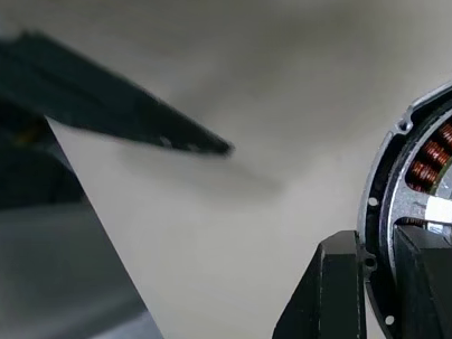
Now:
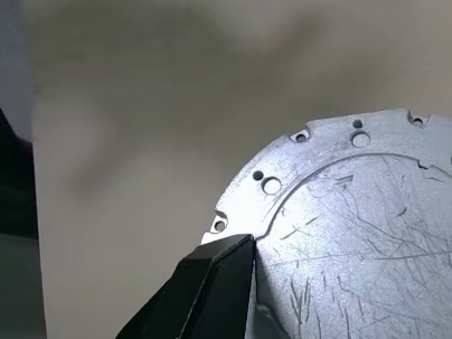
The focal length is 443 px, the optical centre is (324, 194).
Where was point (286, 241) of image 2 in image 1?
out of view
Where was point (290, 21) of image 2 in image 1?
out of view
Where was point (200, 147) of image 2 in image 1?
[292, 153]
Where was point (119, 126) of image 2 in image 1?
hidden
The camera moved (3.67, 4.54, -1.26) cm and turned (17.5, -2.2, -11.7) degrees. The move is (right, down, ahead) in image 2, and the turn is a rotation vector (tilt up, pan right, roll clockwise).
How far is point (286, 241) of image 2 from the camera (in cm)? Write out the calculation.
Match in image 1: out of view, so can't triangulate
Depth: about 10.1 cm
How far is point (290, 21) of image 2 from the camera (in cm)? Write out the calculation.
Match in image 1: out of view, so can't triangulate
Depth: about 17.4 cm
